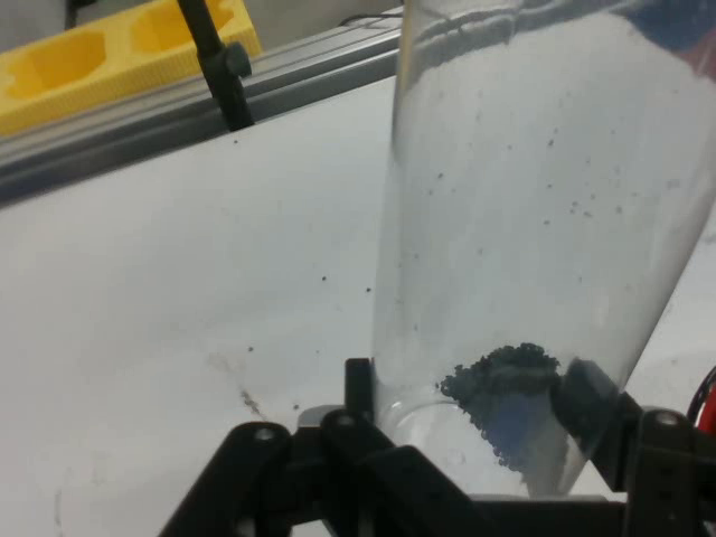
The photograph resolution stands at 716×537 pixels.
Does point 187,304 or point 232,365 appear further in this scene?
point 187,304

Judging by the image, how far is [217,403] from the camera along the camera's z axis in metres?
0.398

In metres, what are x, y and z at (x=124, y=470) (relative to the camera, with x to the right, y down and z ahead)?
(-0.130, 0.113, 0.379)

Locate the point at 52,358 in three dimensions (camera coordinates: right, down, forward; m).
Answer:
(-0.201, 0.059, 0.448)

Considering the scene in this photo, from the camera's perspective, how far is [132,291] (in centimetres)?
47.6

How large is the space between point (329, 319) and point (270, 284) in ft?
0.182

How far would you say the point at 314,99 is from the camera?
731mm

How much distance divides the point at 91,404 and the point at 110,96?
41.8cm

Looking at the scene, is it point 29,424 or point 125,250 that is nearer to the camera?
point 29,424

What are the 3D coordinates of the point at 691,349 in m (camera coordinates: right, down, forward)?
(0.176, 0.043, 0.360)

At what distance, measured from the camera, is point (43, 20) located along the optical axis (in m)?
1.720

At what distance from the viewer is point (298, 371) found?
15.81 inches

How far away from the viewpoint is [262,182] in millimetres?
528

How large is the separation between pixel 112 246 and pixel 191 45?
1.021 feet

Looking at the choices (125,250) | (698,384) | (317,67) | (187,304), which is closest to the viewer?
(698,384)

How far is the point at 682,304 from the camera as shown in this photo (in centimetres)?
37.9

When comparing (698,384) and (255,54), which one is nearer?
(698,384)

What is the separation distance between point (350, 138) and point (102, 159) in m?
0.301

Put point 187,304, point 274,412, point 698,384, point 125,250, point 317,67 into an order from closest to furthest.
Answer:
point 698,384 < point 274,412 < point 187,304 < point 125,250 < point 317,67

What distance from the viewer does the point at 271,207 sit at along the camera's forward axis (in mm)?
507

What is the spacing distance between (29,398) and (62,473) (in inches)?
2.62

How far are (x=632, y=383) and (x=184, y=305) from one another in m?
0.281

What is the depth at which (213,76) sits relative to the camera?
0.592 metres
